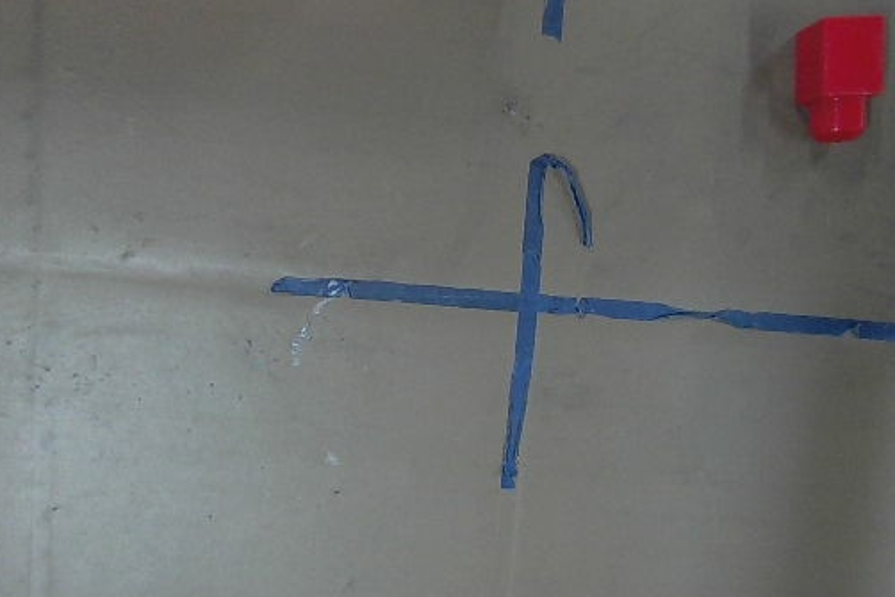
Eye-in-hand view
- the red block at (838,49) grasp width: 41 millimetres
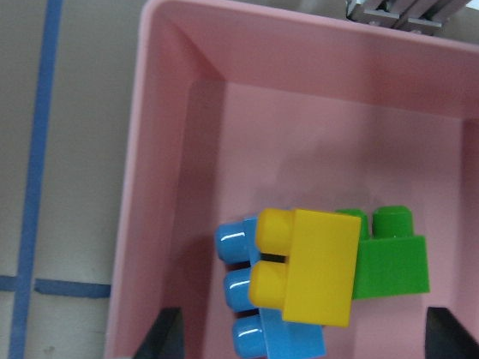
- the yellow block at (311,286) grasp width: 60 millimetres
